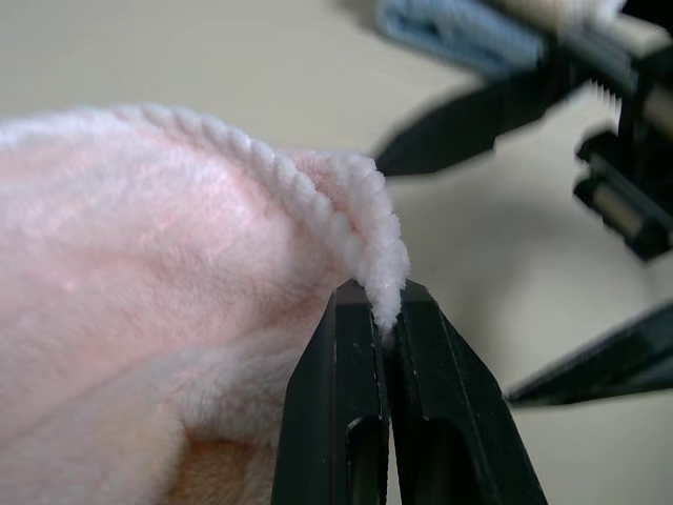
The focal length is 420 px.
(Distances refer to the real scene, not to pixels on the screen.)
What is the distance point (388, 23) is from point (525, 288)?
233 mm

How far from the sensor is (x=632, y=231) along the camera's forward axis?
0.422ft

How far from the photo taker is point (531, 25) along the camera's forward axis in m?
0.28

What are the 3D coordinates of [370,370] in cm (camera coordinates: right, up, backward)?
(0.5, -1.8, -6.3)

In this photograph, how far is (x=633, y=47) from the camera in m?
0.11

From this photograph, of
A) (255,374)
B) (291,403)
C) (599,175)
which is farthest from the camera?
(599,175)

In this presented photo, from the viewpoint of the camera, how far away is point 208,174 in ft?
0.38

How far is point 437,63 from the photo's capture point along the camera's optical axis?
31.7cm

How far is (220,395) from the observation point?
8.2 centimetres

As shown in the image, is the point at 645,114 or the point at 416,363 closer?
the point at 416,363

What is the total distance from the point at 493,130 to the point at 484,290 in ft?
0.23

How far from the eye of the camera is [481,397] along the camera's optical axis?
0.06 metres

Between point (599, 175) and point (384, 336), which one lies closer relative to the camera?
point (384, 336)

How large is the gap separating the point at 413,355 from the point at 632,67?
4.14 inches

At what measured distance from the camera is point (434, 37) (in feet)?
1.02

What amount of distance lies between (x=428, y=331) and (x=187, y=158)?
8.4cm

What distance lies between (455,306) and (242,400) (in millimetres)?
114

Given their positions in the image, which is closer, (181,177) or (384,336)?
(384,336)

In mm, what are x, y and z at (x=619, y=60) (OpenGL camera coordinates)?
(78, 54, -113)

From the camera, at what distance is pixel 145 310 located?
0.344ft

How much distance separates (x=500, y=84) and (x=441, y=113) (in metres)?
0.03

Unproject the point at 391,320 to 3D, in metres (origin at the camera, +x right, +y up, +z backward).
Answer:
(0.010, -0.012, -0.074)

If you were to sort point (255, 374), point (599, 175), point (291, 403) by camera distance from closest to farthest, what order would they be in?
point (291, 403), point (255, 374), point (599, 175)
